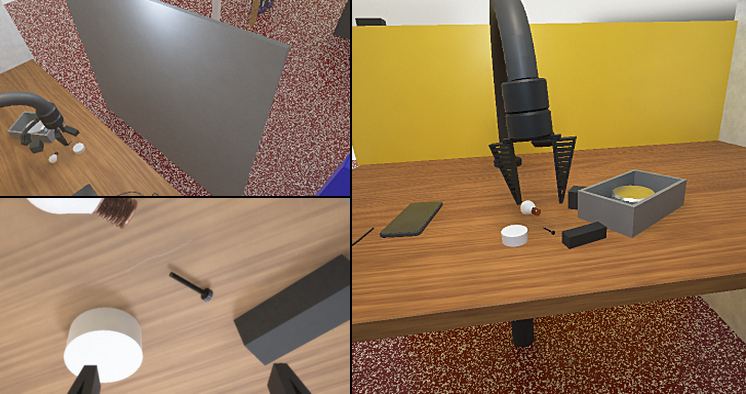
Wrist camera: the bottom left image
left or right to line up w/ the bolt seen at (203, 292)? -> right
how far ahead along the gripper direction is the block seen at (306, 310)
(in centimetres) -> 4.1 cm
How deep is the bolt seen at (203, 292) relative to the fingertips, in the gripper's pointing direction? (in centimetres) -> 5.2 cm
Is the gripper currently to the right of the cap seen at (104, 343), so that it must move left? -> yes
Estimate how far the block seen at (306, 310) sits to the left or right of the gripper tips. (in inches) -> right 2.6 in
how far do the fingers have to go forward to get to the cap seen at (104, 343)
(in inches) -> 1.4 in
